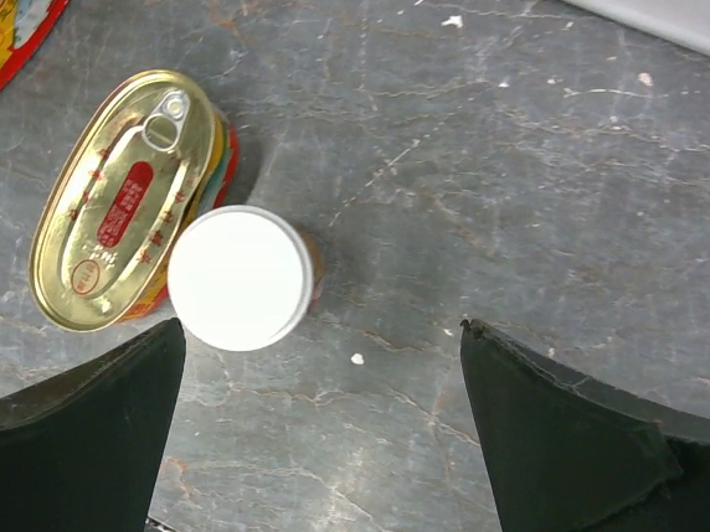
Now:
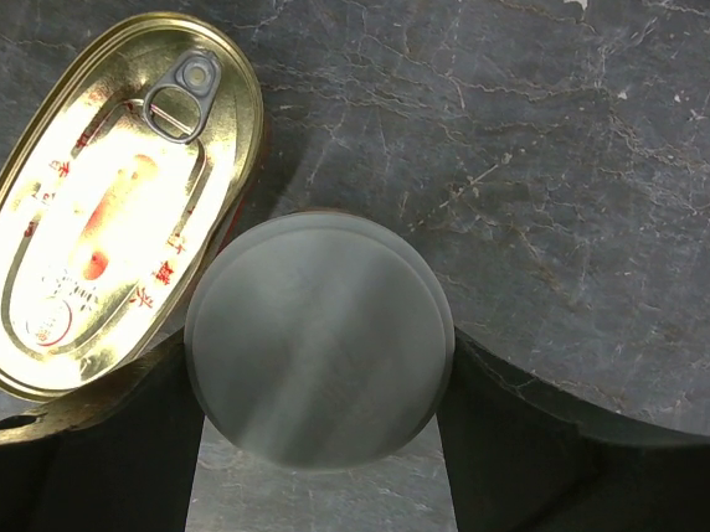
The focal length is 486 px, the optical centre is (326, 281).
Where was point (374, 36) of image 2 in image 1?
[303, 70]
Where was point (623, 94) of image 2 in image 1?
[504, 84]
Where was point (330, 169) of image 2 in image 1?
[280, 166]
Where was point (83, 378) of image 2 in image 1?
[106, 316]
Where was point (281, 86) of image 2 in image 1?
[241, 112]
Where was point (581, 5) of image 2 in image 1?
[457, 25]
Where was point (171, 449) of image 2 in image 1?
on the gripper
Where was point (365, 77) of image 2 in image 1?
[300, 98]
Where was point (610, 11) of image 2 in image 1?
[481, 26]
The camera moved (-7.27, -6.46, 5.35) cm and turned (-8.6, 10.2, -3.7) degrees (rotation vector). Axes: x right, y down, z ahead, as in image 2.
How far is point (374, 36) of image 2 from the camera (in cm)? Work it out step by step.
Match in image 1: (303, 70)
Lens distortion: small
With the camera's turn undone = (303, 70) rotated by (8.6, -10.2, 3.7) degrees = (227, -34)
Shift in x = 227 − 374 = -147 px
Pixels from centre = 227 − 326 = -99 px
Depth = (focal length × move right − pixels from centre × move ahead) ÷ shift = (486 × (-7.27) − (-99) × 5.35) ÷ (-147) = (-3533.22 − (-529.65)) ÷ (-147) = -3003.57 ÷ (-147) = 20.4 cm
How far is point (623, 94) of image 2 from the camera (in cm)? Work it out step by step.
Match in image 1: (504, 84)
Lens distortion: small
With the camera's turn undone = (504, 84) rotated by (8.6, -10.2, 3.7) degrees = (435, 16)
Shift in x = 435 − 623 = -188 px
Pixels from centre = 435 − 326 = 109 px
Depth = (focal length × move right − pixels from centre × move ahead) ÷ shift = (486 × (-7.27) − 109 × 5.35) ÷ (-188) = (-3533.22 − 583.15) ÷ (-188) = -4116.37 ÷ (-188) = 21.9 cm
